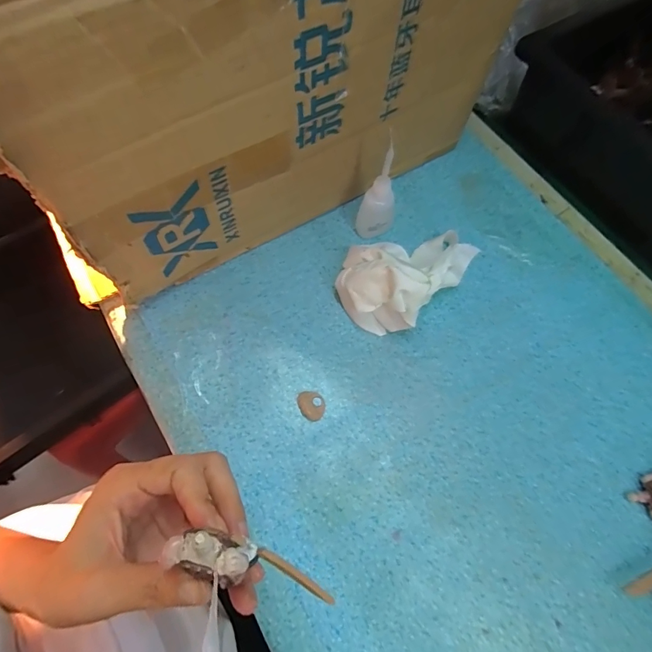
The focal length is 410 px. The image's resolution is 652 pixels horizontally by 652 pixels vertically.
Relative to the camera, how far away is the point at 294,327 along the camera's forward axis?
35.3cm

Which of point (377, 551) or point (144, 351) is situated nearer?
point (377, 551)

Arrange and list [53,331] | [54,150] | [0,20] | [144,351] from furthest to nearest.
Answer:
1. [53,331]
2. [144,351]
3. [54,150]
4. [0,20]

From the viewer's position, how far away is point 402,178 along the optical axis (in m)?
0.423

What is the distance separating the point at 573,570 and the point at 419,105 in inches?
14.67

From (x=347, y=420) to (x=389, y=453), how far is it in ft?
0.134

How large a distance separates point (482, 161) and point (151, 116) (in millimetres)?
346

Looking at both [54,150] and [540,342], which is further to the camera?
[540,342]

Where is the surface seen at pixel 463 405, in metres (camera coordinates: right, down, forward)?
(0.112, 0.065, 0.333)

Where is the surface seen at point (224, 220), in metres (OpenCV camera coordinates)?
(-0.081, -0.084, 0.326)

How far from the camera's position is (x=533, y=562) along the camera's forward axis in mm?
290

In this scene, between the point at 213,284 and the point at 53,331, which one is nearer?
the point at 213,284

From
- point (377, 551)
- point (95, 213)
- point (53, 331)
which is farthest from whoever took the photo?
point (53, 331)

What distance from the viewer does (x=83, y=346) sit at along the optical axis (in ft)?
2.199

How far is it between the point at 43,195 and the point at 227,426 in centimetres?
19.4

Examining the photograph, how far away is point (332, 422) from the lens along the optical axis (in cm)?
32.4

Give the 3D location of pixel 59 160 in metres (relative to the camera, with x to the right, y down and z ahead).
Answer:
(-0.132, -0.082, 0.203)

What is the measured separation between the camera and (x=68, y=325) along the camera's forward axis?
666 mm

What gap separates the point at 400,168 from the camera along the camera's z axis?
0.416m

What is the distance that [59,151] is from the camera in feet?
0.653

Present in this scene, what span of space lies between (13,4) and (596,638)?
0.457m

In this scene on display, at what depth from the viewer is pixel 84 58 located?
0.175 metres

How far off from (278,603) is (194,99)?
319 millimetres
